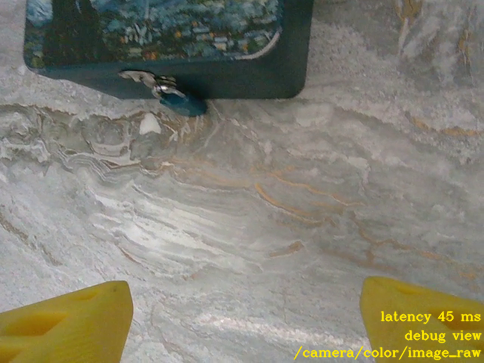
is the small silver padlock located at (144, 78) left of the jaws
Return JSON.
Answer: {"estimate": true}
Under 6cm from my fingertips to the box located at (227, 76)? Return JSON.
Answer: {"estimate": false}
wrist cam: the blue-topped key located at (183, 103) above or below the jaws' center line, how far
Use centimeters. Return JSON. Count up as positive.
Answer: {"up_cm": 3.4}
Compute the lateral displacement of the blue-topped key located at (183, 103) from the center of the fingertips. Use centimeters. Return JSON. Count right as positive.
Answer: {"right_cm": -4.2}
